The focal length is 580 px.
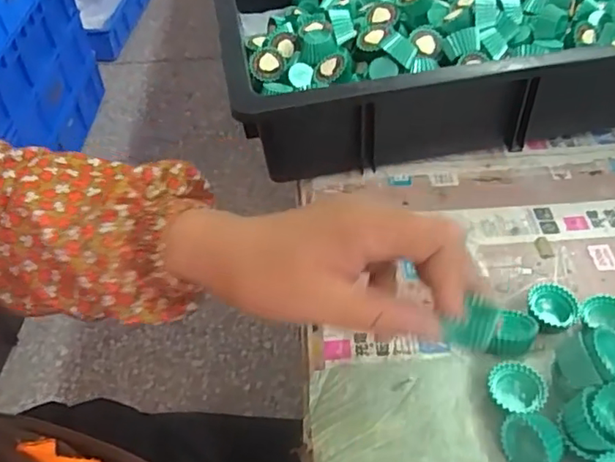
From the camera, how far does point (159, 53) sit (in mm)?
2258

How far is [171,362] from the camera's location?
49.76 inches

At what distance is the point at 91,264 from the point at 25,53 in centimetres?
141.8

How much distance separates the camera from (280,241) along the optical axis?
296 mm

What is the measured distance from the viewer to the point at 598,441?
0.964ft

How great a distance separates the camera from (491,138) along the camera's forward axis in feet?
1.568

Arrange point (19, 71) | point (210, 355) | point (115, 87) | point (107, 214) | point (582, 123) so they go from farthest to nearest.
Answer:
point (115, 87) > point (19, 71) > point (210, 355) > point (582, 123) > point (107, 214)

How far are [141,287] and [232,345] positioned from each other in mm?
966

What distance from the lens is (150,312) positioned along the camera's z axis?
0.341 m

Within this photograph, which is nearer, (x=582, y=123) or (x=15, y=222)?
(x=15, y=222)

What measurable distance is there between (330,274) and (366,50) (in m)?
0.274

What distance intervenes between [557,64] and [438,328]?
0.241m

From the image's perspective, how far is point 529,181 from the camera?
1.532 feet

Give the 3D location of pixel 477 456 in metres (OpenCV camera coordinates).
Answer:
(0.095, 0.125, 0.319)

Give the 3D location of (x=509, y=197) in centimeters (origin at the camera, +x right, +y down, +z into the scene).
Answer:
(16.3, -2.7, 45.8)

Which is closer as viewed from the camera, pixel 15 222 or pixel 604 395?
pixel 604 395

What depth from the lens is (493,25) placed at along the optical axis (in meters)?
0.480

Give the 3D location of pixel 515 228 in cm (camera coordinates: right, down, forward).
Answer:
(15.9, -0.2, 43.3)

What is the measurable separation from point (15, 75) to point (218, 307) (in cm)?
77.0

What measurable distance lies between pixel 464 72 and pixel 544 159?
0.413ft

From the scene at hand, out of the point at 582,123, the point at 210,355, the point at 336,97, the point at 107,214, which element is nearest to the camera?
the point at 107,214

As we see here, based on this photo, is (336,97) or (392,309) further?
(336,97)

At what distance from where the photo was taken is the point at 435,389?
1.140 feet
